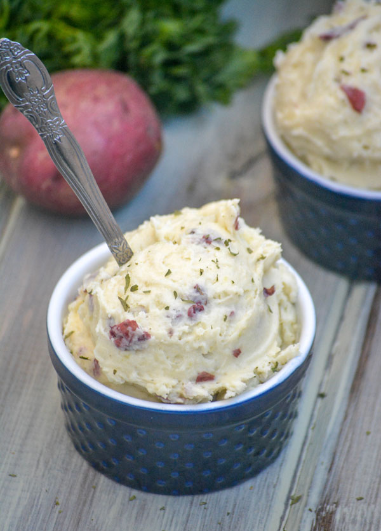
Measure longest side of the white rim of bowl at pixel (72, 365).
=> 9.4 cm.
Can I get the width of the whipped mashed potato scoop at pixel (187, 310)?
=> 8.1 cm.
Quick one: is the dotted blue ramekin at pixel (174, 427) under 20 cm wide?
=> Yes.
How far apart, point to point, are the white rim of bowl at pixel (72, 365) and the dotted blue ramekin at pixel (174, 427)?
=> 4.2 cm.
If I'm looking through this camera, how far away is the white rim of bowl at pixel (72, 365)?
=> 34.6 cm.
